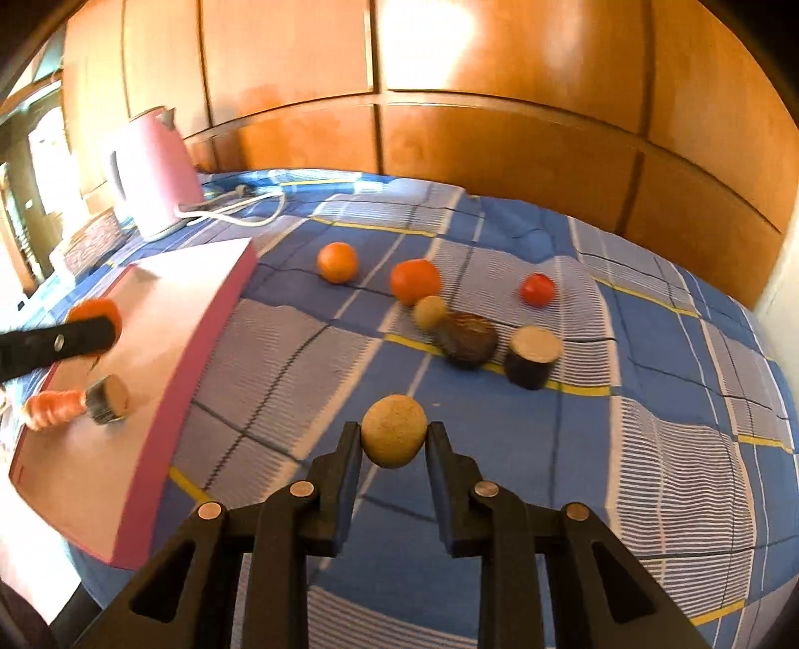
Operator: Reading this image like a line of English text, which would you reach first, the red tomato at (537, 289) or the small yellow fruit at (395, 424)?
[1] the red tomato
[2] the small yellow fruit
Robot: [2]
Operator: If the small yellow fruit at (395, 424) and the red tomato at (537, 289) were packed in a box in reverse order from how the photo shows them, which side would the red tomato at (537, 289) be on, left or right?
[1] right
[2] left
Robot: [2]
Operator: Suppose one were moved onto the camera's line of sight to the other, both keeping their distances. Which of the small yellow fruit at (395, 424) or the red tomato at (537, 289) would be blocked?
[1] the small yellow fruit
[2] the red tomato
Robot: [2]
